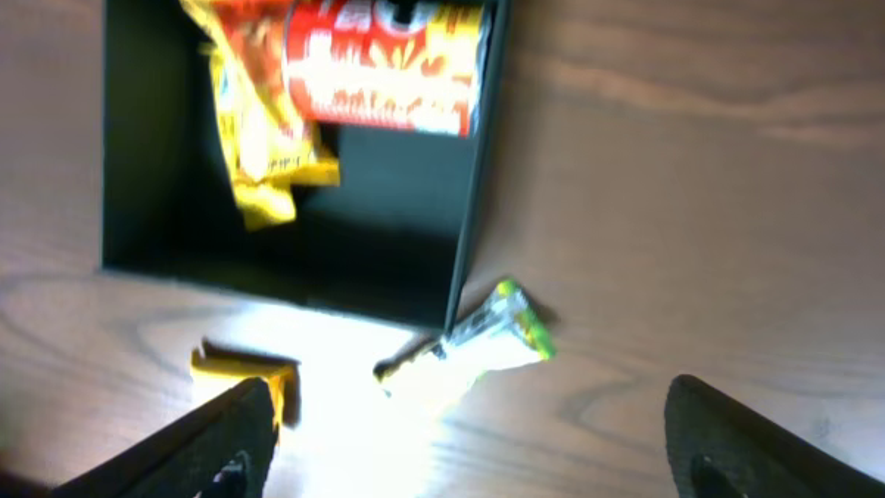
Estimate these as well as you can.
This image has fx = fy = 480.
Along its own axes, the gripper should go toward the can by 2 inches left and 2 inches up.
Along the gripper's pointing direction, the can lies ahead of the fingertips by 7 inches.
